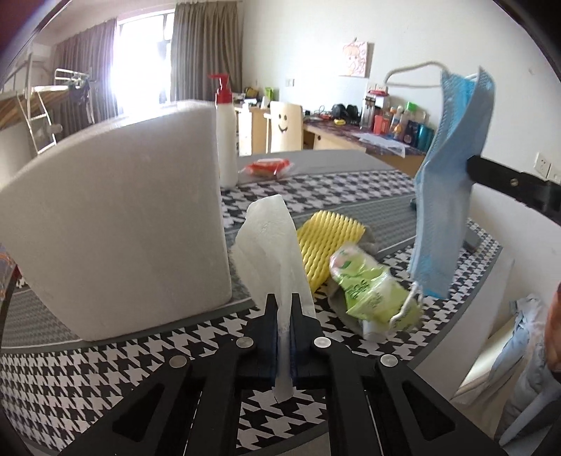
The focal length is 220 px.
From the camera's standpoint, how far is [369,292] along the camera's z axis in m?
0.149

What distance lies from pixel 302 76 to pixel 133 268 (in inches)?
87.07

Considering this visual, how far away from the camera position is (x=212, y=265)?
0.500ft

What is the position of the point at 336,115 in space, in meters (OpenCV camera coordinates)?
(0.351, -0.838, 1.193)

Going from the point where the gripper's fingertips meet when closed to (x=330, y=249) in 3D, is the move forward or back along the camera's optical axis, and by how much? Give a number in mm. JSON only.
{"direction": "forward", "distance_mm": 89}

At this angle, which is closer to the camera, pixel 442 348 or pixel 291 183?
pixel 442 348

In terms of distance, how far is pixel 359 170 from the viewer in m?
0.485

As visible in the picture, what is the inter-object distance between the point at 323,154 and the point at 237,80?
11.119ft

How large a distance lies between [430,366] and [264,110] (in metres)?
1.852

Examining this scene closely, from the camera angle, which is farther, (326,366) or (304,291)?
(304,291)

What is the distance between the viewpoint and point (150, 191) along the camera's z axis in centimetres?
9.7

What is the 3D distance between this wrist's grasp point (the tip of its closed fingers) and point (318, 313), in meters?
0.074

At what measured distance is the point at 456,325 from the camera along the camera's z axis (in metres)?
0.171

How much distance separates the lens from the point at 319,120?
109.9 centimetres

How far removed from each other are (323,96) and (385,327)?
74.38 inches

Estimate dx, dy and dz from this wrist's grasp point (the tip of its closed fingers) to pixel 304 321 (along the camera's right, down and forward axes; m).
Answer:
(0.010, -0.001, -0.040)

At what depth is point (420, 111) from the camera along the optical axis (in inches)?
33.80

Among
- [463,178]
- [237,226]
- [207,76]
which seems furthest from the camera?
[207,76]

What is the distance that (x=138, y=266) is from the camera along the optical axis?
4.72 inches

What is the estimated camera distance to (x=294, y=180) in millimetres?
402

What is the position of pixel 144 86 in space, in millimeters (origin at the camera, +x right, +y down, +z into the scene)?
(-2172, -2500, 2180)

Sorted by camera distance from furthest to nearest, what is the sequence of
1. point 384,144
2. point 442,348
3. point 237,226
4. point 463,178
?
point 384,144, point 237,226, point 442,348, point 463,178

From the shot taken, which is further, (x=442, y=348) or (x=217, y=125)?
(x=217, y=125)

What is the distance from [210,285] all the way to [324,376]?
0.404 ft

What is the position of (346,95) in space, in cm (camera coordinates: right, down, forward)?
(47.9, -110.5, 127.3)

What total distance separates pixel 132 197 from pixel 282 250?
91 millimetres

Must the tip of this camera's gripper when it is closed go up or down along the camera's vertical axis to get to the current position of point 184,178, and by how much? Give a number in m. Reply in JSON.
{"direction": "up", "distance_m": 0.070}
